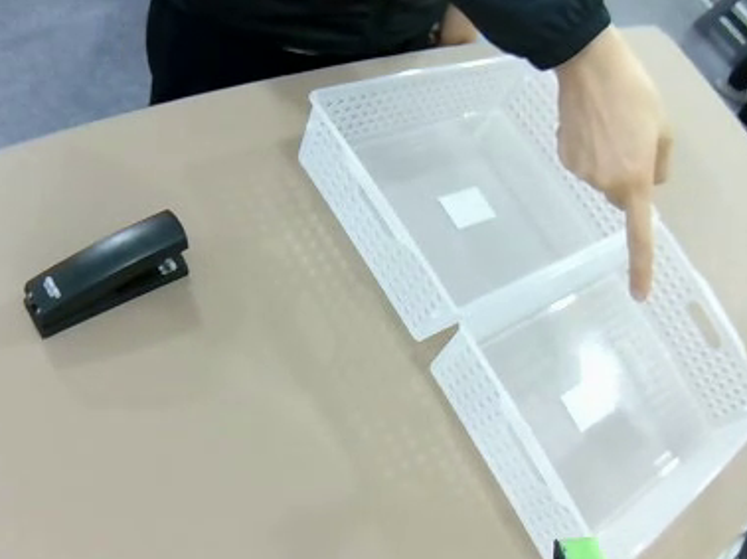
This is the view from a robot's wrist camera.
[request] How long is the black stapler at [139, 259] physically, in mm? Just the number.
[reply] 119
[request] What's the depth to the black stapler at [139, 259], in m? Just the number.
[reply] 0.468
